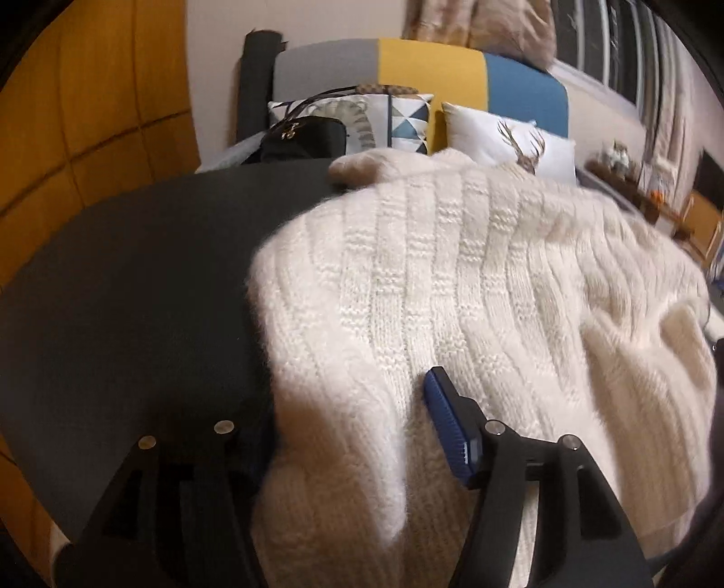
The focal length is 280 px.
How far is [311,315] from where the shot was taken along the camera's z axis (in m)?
0.108

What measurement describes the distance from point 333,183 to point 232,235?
0.156 metres

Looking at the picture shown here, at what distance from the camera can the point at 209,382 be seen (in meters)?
0.140

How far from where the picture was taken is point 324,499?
74mm

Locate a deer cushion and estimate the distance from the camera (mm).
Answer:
[520,135], 657 mm

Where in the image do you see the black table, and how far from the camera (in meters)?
(126, 290), 0.203 meters

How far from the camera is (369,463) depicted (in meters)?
0.077

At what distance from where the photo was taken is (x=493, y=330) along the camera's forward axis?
0.128 meters

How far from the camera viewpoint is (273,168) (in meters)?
0.411

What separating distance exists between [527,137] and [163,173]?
4.855 ft

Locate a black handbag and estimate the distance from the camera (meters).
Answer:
[307,139], 0.662 meters

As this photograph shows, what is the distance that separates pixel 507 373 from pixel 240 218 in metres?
0.292

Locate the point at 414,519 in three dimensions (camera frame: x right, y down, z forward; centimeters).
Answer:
(2.1, 7.7, 7.6)

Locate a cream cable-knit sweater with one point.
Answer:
(453, 281)

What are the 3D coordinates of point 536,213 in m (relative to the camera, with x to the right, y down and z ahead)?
(0.105, -0.053, 0.133)

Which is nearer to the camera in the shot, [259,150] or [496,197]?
[496,197]

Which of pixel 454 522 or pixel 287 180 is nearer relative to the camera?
pixel 454 522

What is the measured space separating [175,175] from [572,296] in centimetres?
151.7

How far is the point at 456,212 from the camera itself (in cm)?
13.7

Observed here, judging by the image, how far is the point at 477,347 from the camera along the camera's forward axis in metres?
0.123

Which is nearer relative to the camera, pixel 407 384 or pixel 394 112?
pixel 407 384

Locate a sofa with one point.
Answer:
[453,68]
